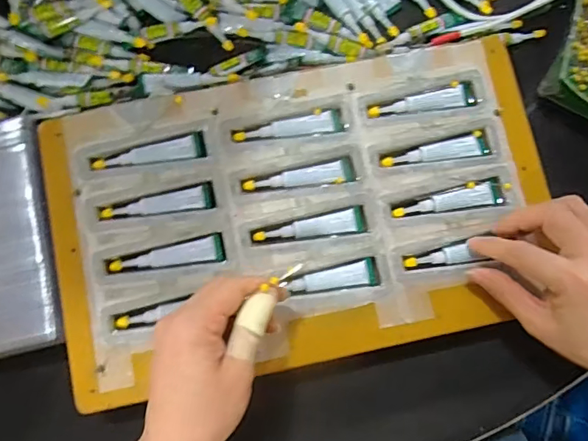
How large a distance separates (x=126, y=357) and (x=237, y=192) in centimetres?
14.8

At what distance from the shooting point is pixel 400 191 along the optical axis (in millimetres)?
387

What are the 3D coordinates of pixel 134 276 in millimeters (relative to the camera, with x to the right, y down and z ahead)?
(-122, 43, 374)

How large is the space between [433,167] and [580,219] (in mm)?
112

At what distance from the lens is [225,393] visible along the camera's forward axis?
28.0 cm

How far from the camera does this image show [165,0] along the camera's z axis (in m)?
0.437

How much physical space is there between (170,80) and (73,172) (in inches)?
4.46

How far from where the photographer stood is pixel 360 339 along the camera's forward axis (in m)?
0.367

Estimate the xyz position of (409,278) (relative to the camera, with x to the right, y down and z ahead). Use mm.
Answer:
(88, 44, 374)

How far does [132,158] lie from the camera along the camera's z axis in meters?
0.387

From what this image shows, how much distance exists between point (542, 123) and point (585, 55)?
75 mm

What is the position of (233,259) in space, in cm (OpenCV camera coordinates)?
(-4.6, 3.0, 37.4)

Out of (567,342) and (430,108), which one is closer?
(567,342)

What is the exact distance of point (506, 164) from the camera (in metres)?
0.392

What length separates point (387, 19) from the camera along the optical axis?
17.44 inches

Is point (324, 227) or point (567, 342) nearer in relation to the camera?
point (567, 342)

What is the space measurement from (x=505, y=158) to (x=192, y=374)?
11.50 inches

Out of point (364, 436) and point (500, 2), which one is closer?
point (364, 436)

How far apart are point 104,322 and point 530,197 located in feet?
1.127

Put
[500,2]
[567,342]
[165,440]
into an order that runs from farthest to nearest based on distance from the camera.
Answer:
[500,2] > [567,342] > [165,440]

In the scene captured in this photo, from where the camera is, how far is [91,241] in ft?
1.223

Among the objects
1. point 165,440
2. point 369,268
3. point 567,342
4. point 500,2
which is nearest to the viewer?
point 165,440

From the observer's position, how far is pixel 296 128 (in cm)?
39.4
